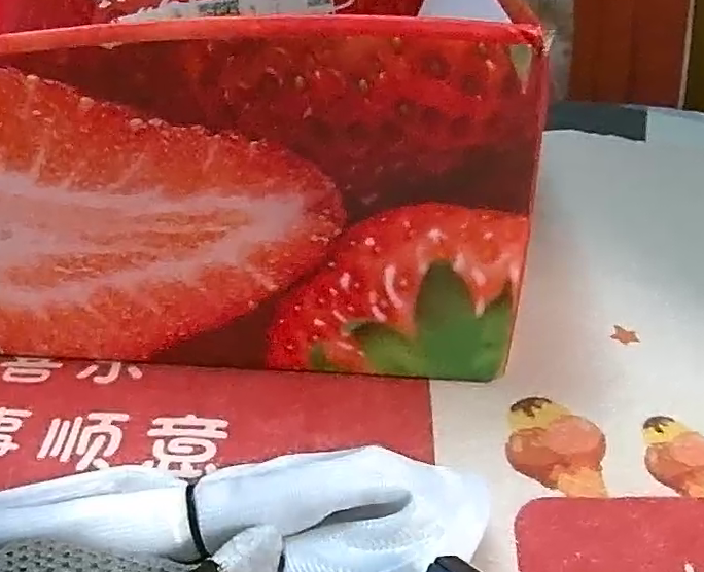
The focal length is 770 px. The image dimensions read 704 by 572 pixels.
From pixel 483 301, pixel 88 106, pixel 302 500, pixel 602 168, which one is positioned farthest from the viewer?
pixel 602 168

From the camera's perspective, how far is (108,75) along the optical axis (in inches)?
8.90

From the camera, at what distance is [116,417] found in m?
0.271

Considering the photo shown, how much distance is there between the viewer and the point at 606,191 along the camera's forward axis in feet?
1.404

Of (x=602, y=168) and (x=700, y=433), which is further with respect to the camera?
(x=602, y=168)

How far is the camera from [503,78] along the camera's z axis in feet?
0.724

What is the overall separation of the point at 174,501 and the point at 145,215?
101 mm

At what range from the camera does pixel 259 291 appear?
0.270 meters

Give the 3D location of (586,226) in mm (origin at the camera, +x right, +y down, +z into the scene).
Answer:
(123, -33, 393)

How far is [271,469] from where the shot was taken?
201 mm

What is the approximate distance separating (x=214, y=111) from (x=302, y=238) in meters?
0.051

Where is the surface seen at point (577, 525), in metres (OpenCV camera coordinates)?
(0.075, 0.074, 0.233)

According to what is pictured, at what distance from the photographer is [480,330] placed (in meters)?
0.274

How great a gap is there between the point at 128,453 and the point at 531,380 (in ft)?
0.501

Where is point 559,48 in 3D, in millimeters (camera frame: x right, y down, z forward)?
(193, -216, 667)

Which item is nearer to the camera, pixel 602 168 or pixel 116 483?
pixel 116 483

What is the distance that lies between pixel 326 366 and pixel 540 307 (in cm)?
10.4

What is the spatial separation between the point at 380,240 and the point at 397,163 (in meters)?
0.028

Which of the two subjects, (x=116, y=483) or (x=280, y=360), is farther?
(x=280, y=360)

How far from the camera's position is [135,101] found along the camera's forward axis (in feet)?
0.756

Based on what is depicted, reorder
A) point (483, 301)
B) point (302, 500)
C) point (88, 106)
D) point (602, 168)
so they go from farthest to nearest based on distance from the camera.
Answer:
point (602, 168), point (483, 301), point (88, 106), point (302, 500)

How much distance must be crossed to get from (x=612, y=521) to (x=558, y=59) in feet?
1.740

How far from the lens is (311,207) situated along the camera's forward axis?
0.818 feet
